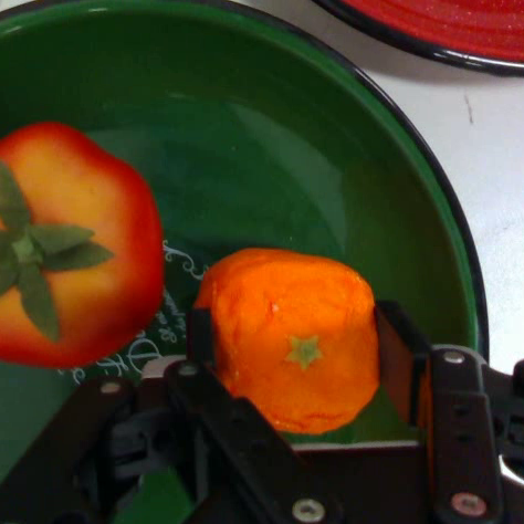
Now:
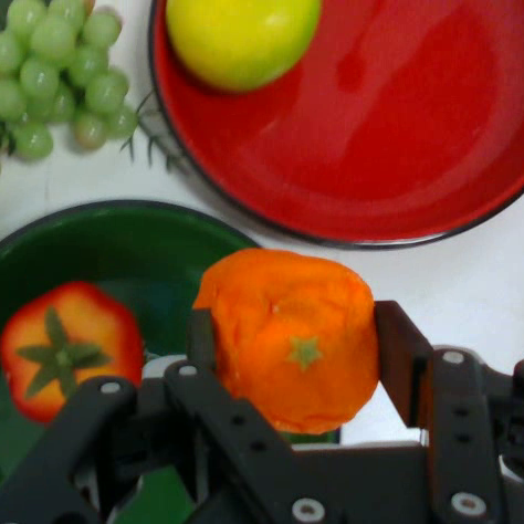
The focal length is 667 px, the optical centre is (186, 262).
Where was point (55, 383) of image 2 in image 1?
[14, 293]
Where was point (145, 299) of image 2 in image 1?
[158, 161]
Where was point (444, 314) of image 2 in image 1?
out of view
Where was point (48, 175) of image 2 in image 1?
out of view
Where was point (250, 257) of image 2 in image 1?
moved
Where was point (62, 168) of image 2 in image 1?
out of view
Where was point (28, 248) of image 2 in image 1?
out of view
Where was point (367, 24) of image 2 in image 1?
out of view
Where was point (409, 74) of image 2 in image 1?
out of view
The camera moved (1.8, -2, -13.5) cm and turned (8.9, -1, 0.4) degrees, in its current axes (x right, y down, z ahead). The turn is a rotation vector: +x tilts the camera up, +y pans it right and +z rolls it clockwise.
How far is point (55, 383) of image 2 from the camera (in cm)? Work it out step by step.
Match in image 1: (14, 293)
Lens distortion: small
Without the rotation = (14, 293) rotated by (-8.9, 1, -0.4) degrees = (24, 399)
Parallax in x = 24 - 55 = -31 px
Pixels from centre = 24 - 186 = -162 px
Depth = (focal length * move right - pixels from centre * move ahead) / parallax = (667 * 1.8 - (-162) * (-13.5)) / (-31) = (1200.6 - 2187) / (-31) = -986.4 / (-31) = 31.8 cm
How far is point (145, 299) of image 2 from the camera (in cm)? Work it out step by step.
Match in image 1: (158, 161)
Lens distortion: small
Without the rotation = (158, 161) rotated by (-8.9, 1, -0.4) degrees = (170, 266)
Parallax in y = 266 - 299 = -33 px
Pixels from centre = 266 - 262 = 4 px
Depth = (focal length * move down - pixels from centre * move ahead) / parallax = (667 * (-2) - 4 * (-13.5)) / (-33) = (-1334 - (-54)) / (-33) = -1280 / (-33) = 38.8 cm
